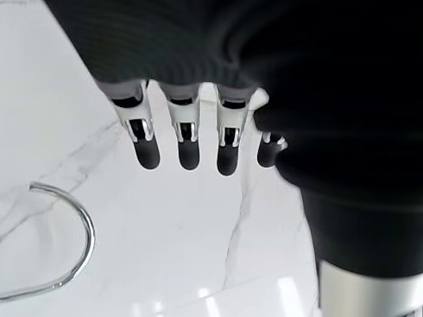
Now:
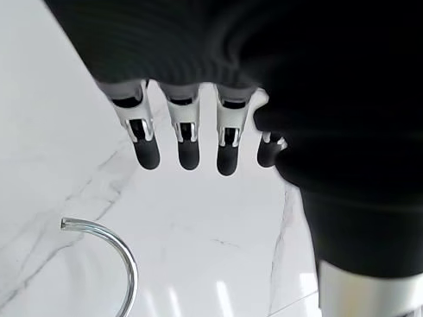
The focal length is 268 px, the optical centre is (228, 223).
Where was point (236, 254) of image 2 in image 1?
[193, 235]
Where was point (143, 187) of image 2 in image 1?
[110, 171]
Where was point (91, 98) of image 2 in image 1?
[69, 99]
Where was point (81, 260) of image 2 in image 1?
[49, 226]
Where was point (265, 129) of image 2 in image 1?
on the gripper
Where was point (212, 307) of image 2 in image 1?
[167, 278]
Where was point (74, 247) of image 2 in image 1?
[44, 215]
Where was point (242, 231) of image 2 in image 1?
[199, 216]
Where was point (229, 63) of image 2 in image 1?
on the gripper
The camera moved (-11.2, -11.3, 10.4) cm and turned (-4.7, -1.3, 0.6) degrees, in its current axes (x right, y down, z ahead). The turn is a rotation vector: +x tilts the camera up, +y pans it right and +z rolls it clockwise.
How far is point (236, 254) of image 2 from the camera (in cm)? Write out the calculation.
Match in image 1: (193, 235)
Lens distortion: small
Without the rotation = (193, 235) rotated by (4.7, 1.3, -0.6) degrees = (199, 213)
Shift in y = 213 - 254 = -41 px
Pixels from centre = 213 - 223 = -10 px
Depth = (focal length × move down - pixels from centre × move ahead) / shift = (268 × (-11.3) - (-10) × 10.4) / (-41) = (-3028.4 - (-104)) / (-41) = -2924.4 / (-41) = 71.3 cm
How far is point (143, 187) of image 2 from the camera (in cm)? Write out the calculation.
Match in image 1: (110, 171)
Lens distortion: small
Without the rotation = (110, 171) rotated by (4.7, 1.3, -0.6) degrees = (114, 150)
Shift in y = 150 - 187 = -37 px
Pixels from centre = 150 - 223 = -73 px
Depth = (focal length × move down - pixels from centre × move ahead) / shift = (268 × (-11.3) - (-73) × 10.4) / (-37) = (-3028.4 - (-759.2)) / (-37) = -2269.2 / (-37) = 61.3 cm
